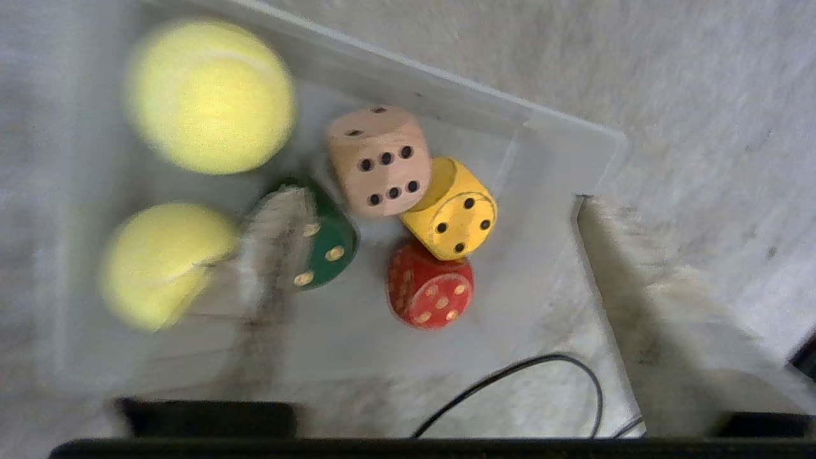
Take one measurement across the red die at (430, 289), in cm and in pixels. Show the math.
Real size ≈ 6.2 cm
Opposite edges: (387, 273), (470, 304)
Apparent size = √((470 − 387)² + (304 − 273)²) = 89 px
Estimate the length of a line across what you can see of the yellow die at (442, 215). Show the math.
Real size ≈ 4.9 cm
Opposite edges: (418, 240), (478, 180)
Apparent size = √((478 − 418)² + (240 − 180)²) = 85 px
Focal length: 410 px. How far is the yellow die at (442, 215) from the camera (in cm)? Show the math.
Distance from the camera = focal length × real size ÷ apparent size = 410 × 4.9 ÷ 85 = 23.6 cm
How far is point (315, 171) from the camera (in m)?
0.247
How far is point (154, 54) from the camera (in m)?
0.150
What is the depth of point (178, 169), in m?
0.218
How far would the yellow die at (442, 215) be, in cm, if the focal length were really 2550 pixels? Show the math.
Distance from the camera = focal length × real size ÷ apparent size = 2550 × 4.9 ÷ 85 = 147.0 cm
